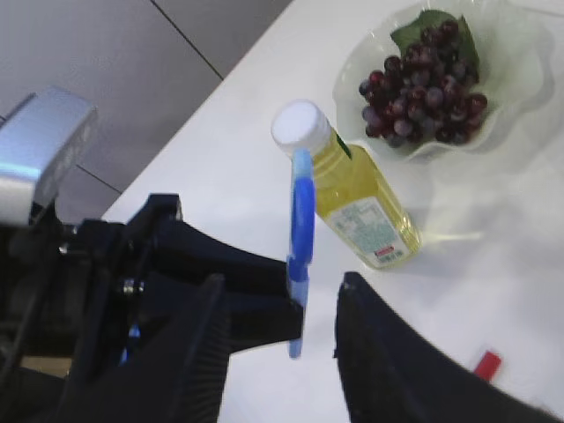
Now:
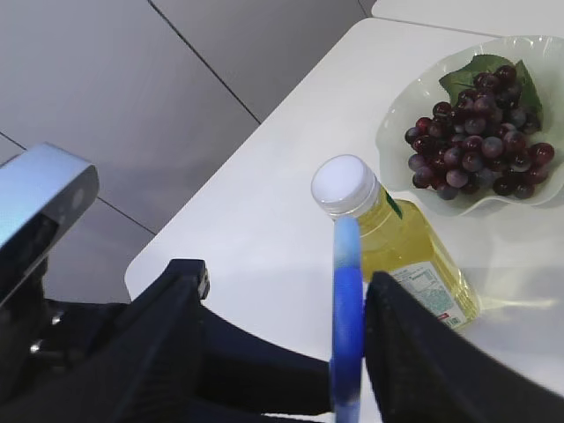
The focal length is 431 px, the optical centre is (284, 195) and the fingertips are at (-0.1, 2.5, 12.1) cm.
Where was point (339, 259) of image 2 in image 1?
[296, 175]
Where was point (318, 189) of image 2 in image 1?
[277, 131]
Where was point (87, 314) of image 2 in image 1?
[100, 226]
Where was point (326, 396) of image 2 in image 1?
[285, 285]
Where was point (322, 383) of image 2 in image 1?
[282, 277]
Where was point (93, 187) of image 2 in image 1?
[95, 126]
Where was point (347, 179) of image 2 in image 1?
[302, 121]
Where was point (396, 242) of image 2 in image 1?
[346, 180]
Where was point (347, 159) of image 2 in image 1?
[303, 104]
